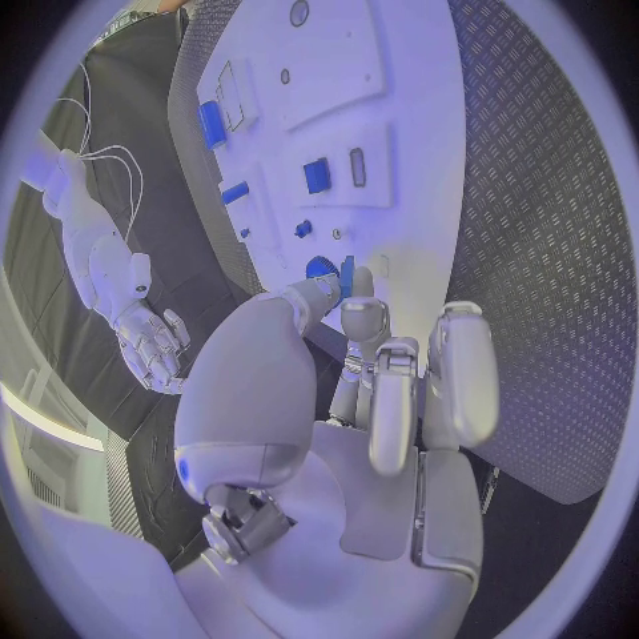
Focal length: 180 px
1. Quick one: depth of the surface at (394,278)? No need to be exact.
16cm
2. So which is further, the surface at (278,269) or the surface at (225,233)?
the surface at (225,233)
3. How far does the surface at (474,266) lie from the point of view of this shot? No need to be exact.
10cm
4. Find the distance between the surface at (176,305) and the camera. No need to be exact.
104cm
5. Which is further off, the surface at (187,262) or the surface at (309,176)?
the surface at (187,262)
